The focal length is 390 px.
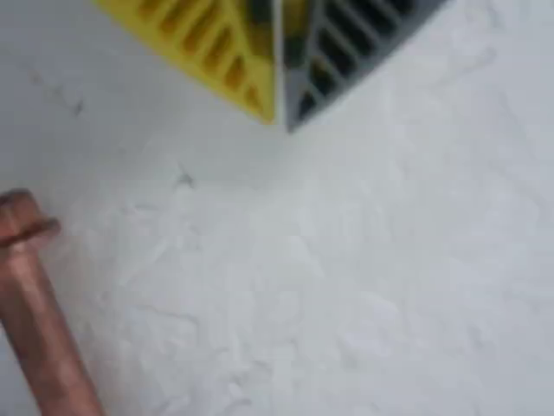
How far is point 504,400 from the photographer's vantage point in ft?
0.438

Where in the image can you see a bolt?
(35, 313)

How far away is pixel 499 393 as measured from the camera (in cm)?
13.4
